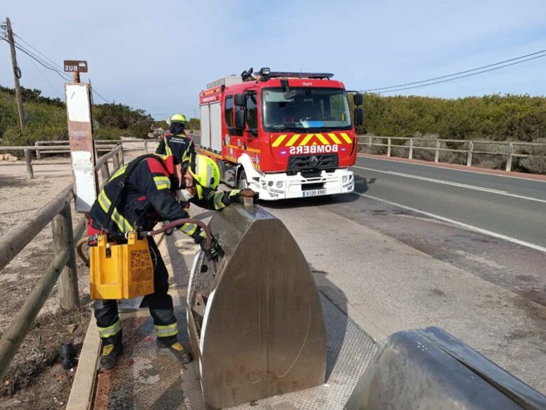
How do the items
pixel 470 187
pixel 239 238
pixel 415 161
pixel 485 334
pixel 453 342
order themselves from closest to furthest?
pixel 453 342, pixel 239 238, pixel 485 334, pixel 470 187, pixel 415 161

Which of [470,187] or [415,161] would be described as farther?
[415,161]

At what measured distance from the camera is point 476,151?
1878 centimetres

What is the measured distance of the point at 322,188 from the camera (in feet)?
29.4

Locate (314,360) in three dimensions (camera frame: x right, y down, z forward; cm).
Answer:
(26, 98, 271)

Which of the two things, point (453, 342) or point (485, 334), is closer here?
point (453, 342)

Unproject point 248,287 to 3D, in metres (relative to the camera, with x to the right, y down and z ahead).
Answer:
(-0.14, 0.47, 2.43)

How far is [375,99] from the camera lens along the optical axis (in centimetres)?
3578

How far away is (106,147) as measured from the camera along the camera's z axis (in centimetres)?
1667

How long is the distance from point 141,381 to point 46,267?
127 inches

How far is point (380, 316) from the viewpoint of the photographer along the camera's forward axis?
3.94m

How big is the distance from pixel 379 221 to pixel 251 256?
233 inches

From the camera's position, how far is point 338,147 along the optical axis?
8891 mm

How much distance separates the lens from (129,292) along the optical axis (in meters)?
2.75

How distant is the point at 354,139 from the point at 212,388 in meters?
7.36

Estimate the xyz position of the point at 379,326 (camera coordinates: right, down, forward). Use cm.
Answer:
(91, 104, 369)

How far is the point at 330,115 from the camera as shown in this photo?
8922 mm

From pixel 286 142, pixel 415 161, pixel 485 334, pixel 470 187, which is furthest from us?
pixel 415 161

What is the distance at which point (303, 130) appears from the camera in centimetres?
852

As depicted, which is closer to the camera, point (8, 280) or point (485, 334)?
point (485, 334)

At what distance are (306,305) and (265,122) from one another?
6.28 metres

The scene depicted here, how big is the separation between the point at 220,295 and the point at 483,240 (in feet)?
17.7

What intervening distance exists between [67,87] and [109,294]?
135 inches
